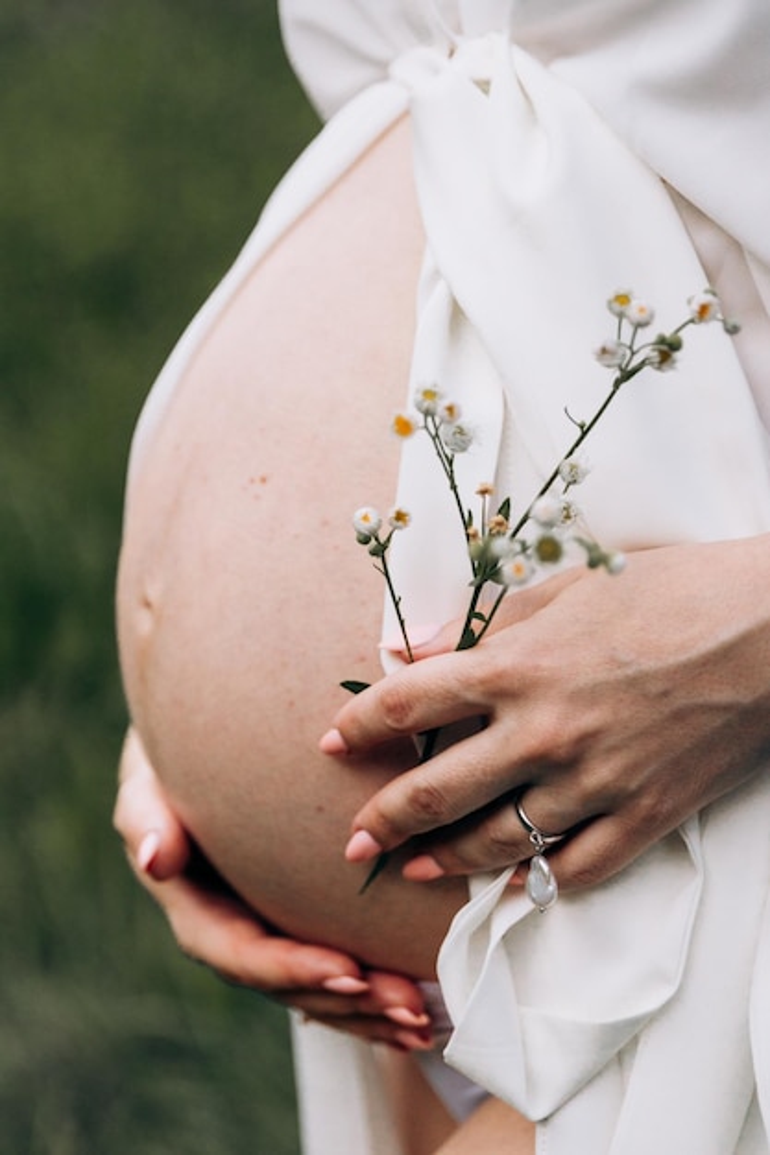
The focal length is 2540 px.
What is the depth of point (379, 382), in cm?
80.4
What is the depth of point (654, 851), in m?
0.742
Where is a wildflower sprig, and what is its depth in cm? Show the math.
Location: (553, 499)
Opposite edges: (364, 886), (708, 288)
Apparent span = √((708 − 364)² + (886 − 288)²) = 690 px
Physical span ≈ 19.0 cm
Depth = focal length × physical span ÷ apparent span = 2540 × 19.0 ÷ 690 = 69.9 cm
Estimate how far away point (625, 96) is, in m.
0.780
